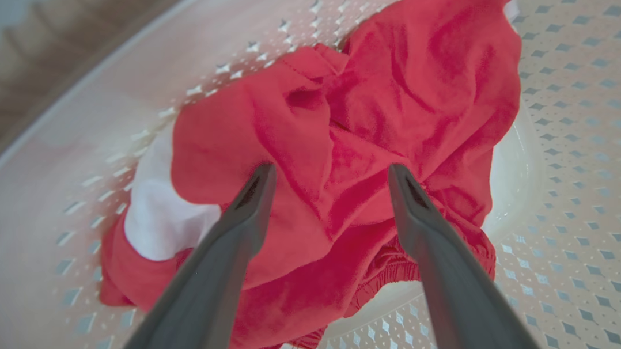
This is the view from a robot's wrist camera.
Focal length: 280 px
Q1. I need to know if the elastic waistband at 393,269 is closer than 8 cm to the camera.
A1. Nope.

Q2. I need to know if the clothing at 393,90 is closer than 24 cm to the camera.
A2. Yep.

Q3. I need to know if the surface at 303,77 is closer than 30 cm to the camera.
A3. Yep.

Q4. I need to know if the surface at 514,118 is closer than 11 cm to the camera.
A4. Nope.

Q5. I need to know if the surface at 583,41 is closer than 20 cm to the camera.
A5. Yep.

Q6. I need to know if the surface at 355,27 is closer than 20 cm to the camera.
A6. Yep.

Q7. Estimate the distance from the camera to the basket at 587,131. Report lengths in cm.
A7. Approx. 14.5 cm.

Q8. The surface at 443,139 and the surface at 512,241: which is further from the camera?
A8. The surface at 512,241.

